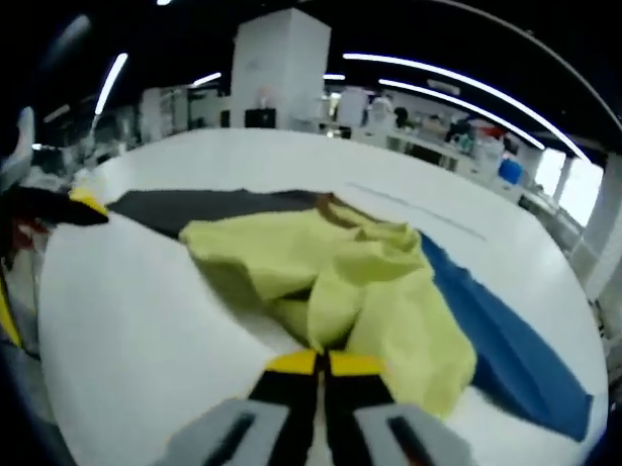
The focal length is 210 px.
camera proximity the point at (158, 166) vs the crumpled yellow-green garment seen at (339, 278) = The crumpled yellow-green garment seen at (339, 278)
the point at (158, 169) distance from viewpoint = 50.4 cm
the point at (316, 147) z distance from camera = 73.8 cm
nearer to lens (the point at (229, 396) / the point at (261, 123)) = The point at (229, 396)
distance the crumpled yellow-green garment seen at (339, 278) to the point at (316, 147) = 68.5 cm
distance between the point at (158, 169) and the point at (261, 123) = 209.6 cm
